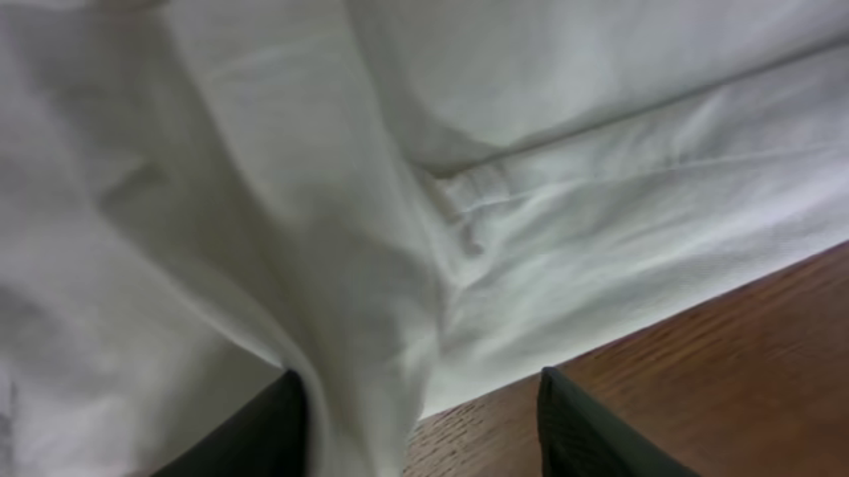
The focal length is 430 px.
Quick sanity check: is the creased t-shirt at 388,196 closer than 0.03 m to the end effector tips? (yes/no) no
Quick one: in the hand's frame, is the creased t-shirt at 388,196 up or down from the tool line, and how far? up: 0.032 m
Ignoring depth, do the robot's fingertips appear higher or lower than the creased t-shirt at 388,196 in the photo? lower
